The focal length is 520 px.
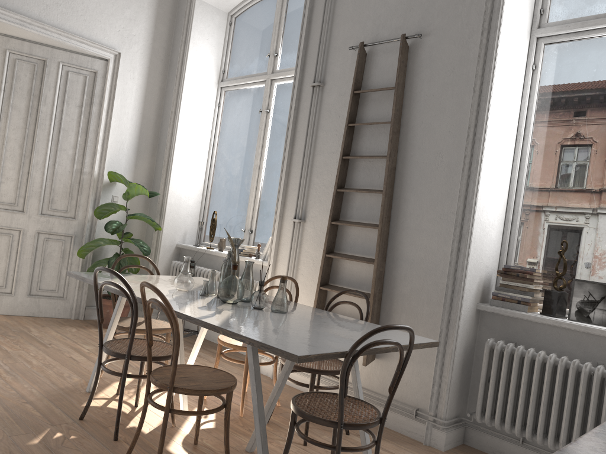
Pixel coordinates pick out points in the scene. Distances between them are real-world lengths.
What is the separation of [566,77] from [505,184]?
0.82 m

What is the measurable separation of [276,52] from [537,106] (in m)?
2.92

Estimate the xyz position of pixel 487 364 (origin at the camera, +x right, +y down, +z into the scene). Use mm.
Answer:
(1167, 842, 3323)

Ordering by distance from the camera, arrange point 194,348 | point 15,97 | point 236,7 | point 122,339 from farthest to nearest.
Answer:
1. point 236,7
2. point 15,97
3. point 194,348
4. point 122,339

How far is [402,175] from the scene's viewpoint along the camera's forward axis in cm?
378

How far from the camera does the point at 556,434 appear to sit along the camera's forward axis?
3048mm

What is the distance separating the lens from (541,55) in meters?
3.68

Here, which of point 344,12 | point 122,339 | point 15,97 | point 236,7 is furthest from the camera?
point 236,7

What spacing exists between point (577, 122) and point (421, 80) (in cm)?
107

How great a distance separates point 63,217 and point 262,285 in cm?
342

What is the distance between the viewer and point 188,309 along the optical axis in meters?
2.72

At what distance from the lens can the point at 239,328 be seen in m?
2.40

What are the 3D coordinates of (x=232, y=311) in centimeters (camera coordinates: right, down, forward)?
(-38, 43, 286)

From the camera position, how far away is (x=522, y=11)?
359 cm

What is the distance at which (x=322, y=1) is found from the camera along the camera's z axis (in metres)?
4.52

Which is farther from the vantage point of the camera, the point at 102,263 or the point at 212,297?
the point at 102,263

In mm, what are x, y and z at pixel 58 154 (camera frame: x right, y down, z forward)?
(-2569, -809, 5510)

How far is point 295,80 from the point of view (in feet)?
15.2

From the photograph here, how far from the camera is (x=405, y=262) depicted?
12.1 feet

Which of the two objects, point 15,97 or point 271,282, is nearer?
point 271,282

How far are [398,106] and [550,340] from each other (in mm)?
1870

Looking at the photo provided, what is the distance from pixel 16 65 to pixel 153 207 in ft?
6.50

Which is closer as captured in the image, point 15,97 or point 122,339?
point 122,339
